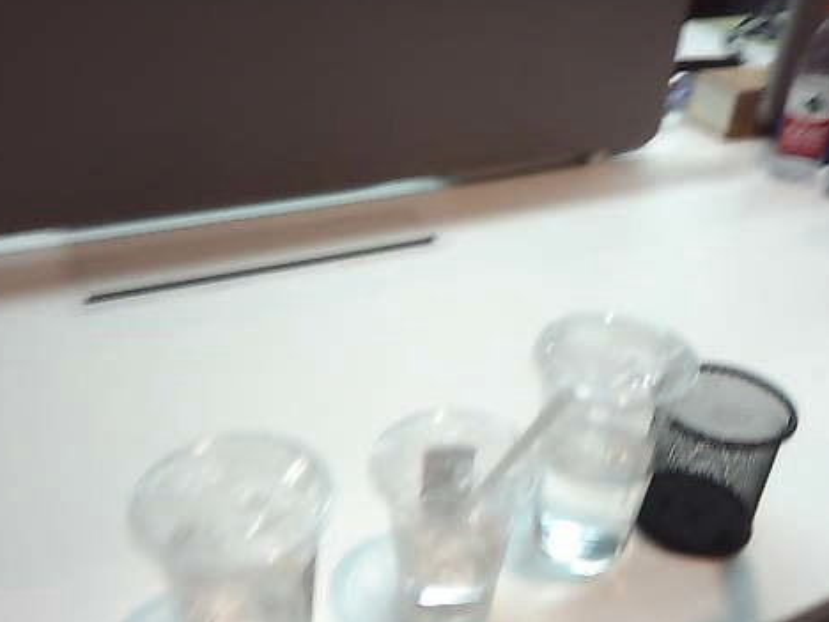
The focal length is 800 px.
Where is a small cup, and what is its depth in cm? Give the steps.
Position in the image: (229, 513)
Endpoints: (171, 596), (321, 529)
Size in pixels = √((321 − 171)² + (596 − 529)²) = 164 px
Actual size ≈ 7.9 cm
Depth = focal length × actual size ÷ size in pixels = 800 × 7.9 ÷ 164 = 38.5 cm
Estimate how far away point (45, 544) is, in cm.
52.5
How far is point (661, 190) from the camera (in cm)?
108.0
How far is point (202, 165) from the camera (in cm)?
88.2
